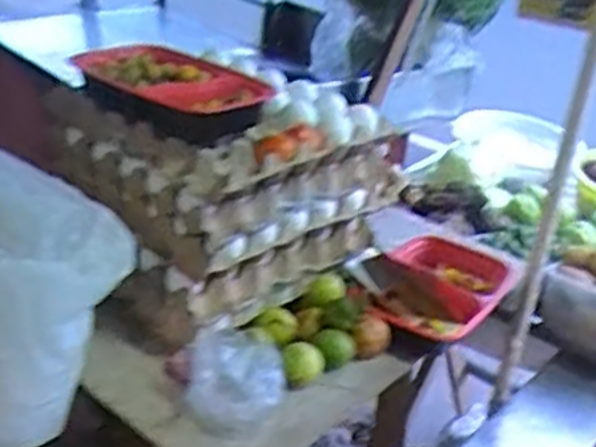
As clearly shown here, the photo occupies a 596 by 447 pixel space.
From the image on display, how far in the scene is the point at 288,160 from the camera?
2.752 ft

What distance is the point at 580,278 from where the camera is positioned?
118.2cm

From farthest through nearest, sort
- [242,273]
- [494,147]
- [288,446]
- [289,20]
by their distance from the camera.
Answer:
1. [289,20]
2. [494,147]
3. [242,273]
4. [288,446]

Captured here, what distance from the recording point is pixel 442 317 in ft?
3.050

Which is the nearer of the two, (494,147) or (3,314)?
(3,314)

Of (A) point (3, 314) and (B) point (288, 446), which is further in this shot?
(B) point (288, 446)

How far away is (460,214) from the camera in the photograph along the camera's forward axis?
1.280m

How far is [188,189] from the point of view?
808 millimetres

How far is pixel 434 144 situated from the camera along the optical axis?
1769 millimetres

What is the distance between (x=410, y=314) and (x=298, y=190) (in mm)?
188

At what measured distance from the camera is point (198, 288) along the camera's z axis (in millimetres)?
843

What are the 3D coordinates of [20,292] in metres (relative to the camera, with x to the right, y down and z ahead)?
(-0.234, 0.058, 0.686)

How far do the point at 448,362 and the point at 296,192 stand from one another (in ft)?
3.384

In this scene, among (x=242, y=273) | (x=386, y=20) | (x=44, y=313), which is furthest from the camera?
(x=386, y=20)

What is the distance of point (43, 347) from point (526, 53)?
130.7 centimetres

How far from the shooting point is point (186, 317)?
2.847ft

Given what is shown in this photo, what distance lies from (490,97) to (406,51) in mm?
309

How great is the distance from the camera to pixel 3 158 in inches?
30.71

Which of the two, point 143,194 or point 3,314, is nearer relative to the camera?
point 3,314

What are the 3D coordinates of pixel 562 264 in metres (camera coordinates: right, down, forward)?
(0.388, 0.060, 1.184)

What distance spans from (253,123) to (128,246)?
20.9 cm

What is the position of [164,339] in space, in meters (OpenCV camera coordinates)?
(-0.146, 0.127, 0.886)

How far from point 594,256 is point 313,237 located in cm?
50.2
